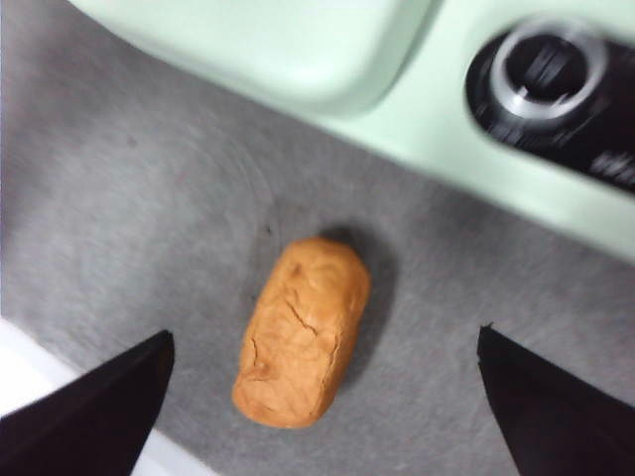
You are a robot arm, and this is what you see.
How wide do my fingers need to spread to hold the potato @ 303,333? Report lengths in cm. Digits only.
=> 4.9
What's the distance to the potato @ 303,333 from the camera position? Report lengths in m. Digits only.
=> 0.196
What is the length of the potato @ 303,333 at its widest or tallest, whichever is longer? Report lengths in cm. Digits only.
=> 9.0
